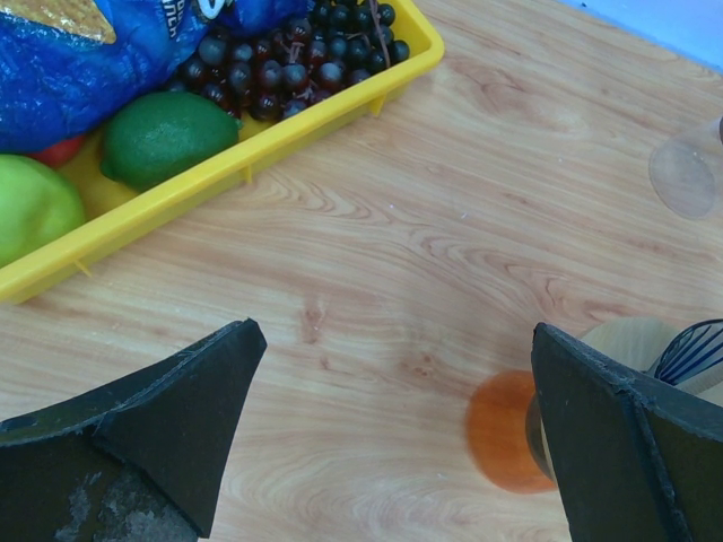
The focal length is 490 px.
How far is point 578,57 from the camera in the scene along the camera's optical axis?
1.658 ft

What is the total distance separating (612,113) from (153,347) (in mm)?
481

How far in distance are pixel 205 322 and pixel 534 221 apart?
28.9cm

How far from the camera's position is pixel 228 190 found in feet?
1.241

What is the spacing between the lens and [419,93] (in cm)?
44.4

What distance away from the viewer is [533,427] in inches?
13.24

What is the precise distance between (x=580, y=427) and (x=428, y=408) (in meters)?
0.262

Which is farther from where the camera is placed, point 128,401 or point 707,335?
point 707,335

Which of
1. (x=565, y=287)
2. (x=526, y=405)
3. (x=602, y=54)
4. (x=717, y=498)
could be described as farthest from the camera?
(x=602, y=54)

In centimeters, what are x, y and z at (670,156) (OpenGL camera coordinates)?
(30.5, 11.4, -46.0)

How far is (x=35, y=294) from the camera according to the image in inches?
12.74

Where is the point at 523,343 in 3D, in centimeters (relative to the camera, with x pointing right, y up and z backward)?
(13.3, -6.0, -39.2)

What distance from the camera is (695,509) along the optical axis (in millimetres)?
66

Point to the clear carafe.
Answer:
(688, 174)

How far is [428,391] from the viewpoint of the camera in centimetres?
36.4

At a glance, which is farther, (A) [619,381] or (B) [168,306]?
(B) [168,306]

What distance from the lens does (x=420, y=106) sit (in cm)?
44.0

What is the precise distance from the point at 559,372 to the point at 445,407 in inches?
10.01
